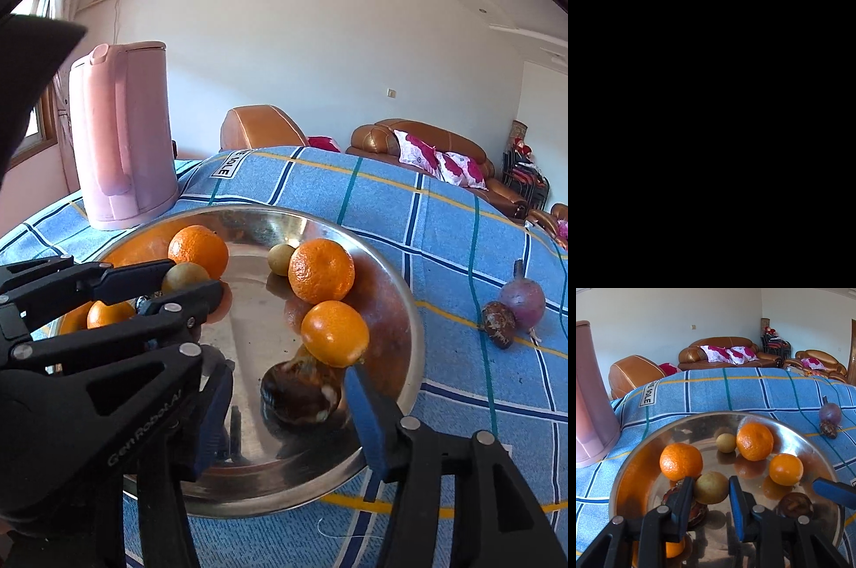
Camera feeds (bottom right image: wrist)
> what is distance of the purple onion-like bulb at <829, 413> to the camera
22.7 cm
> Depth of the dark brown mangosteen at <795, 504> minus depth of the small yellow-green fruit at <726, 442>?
-8.1 cm
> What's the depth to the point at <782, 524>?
6.5 cm
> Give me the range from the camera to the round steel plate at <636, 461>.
15.0 cm
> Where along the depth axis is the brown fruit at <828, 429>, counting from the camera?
20.7 cm
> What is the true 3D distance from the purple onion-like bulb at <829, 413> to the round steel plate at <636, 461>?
32.3 cm
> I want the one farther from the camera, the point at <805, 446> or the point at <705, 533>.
the point at <805, 446>
